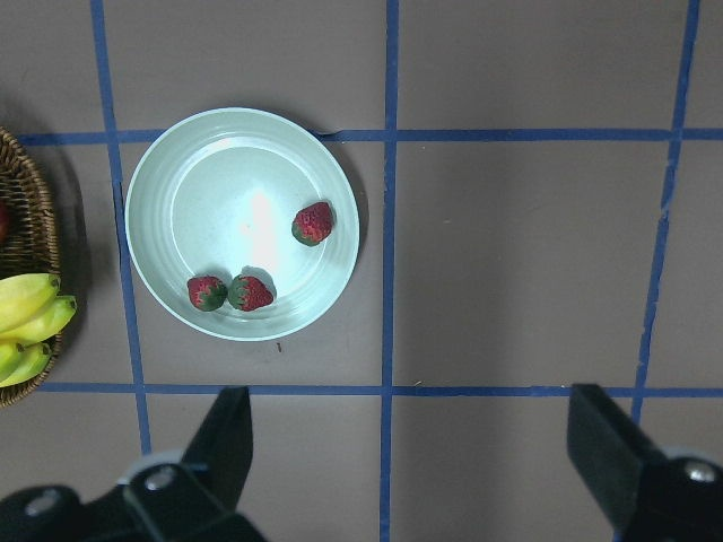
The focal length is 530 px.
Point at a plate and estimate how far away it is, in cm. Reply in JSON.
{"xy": [219, 189], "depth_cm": 45.3}
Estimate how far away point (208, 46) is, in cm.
42.9
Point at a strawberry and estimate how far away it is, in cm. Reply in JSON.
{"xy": [312, 223], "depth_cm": 43.0}
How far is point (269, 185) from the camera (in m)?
0.452
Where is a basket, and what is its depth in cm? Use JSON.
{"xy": [28, 251], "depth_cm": 46.5}
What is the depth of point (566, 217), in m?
0.457
